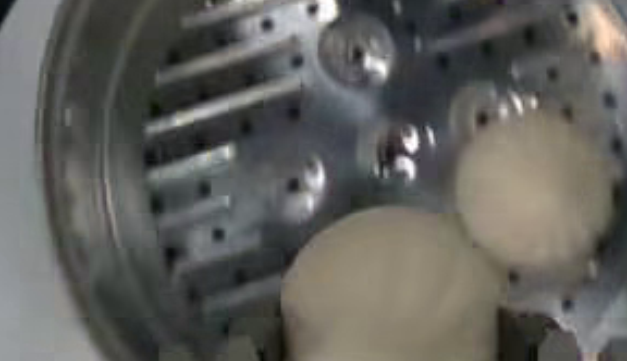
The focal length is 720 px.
Operator: How far off is the point at [166, 183] from whoever took this picture? Report lengths in centimeters. Digits only.
Robot: 36.4
Operator: Find the depth of the point at [521, 70]. Report lengths in centimeters. Digits only.
Robot: 36.0
Operator: What's the camera depth reading for the point at [432, 131]? Report lengths in centimeters. Digits only.
Robot: 36.1
Operator: camera to the point at [571, 111] distance pls
Report lengths in centimeters. Digits only.
Robot: 35.8
Operator: Taking depth into account, what's the distance between the point at [521, 70] and the point at [321, 105]? Report lengths in centimeters. Digits only.
Robot: 10.4
Operator: How far does the camera sit from the point at [451, 111]? Report lengths in centimeters. Digits only.
Robot: 36.2
